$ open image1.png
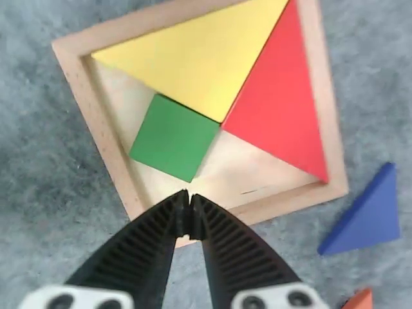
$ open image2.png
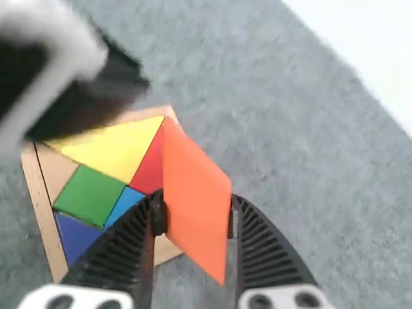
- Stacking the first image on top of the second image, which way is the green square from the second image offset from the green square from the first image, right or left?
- left
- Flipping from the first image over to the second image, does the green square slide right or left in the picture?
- left
